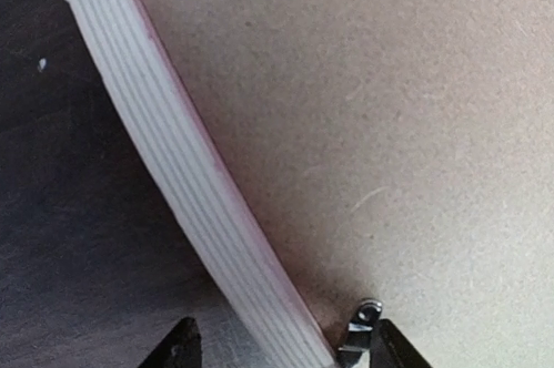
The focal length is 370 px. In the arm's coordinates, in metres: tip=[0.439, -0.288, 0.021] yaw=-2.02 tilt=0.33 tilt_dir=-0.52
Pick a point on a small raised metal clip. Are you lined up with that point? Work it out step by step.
Small raised metal clip: pixel (358, 327)
Going straight down, the gripper lands at: (285, 338)
Gap right in the picture ≈ 0.020 m
Gap up in the picture ≈ 0.005 m
Picture right, in the arm's axes = (cos(yaw), sin(yaw)) = (cos(-2.02), sin(-2.02)) = (-0.434, -0.901)
Picture up, in the arm's axes = (-sin(yaw), cos(yaw)) = (0.901, -0.434)
Move = gap right × picture right + gap up × picture up = 0.020 × (-0.434, -0.901) + 0.005 × (0.901, -0.434) = (-0.004, -0.020) m
New position = tip + move = (0.439, -0.288) + (-0.004, -0.020) = (0.435, -0.308) m
Distance to move = √((-0.004)² + (-0.020)²) = 0.02040 m
Lined up (within 0.02 m)? 0.02040 ≥ 0.02, so no
